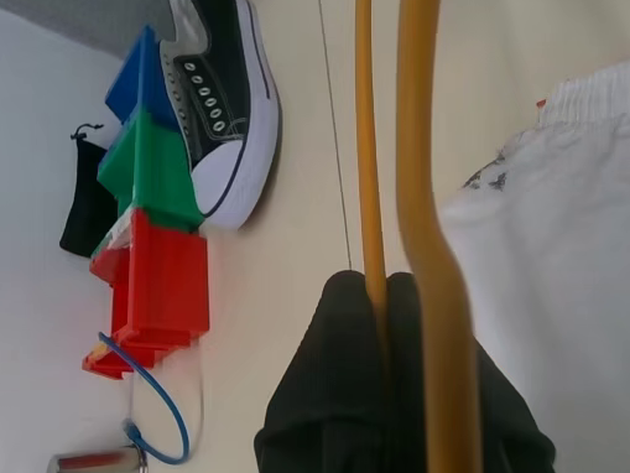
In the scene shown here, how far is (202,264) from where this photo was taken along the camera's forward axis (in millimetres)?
471

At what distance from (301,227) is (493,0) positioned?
0.190 m

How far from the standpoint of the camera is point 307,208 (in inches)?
14.13

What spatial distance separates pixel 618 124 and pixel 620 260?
0.052 metres

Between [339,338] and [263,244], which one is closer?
[339,338]

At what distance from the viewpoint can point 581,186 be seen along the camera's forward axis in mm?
187

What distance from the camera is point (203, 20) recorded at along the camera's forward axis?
1.569 feet

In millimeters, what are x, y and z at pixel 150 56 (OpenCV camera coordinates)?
(-173, -190, 522)

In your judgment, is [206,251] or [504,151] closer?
[504,151]

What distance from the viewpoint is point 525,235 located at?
0.656ft

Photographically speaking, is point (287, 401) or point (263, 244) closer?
point (287, 401)

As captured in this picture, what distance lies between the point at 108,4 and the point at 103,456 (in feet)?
1.821

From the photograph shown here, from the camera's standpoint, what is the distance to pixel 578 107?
0.199 m

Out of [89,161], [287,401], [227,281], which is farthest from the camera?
[89,161]

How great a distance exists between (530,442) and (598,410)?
13.9 centimetres

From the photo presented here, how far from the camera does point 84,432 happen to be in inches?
21.16

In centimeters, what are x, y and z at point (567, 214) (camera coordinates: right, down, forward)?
(10.0, -0.9, 18.9)

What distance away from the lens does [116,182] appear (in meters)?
0.590

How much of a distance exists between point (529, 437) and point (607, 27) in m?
0.204

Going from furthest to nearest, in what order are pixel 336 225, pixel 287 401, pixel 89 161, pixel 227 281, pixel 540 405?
pixel 89 161 → pixel 227 281 → pixel 336 225 → pixel 540 405 → pixel 287 401

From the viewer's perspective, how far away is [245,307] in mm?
406

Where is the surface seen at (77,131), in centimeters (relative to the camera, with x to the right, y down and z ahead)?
(-30.5, -13.5, 63.9)

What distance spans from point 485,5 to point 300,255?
19.7 cm
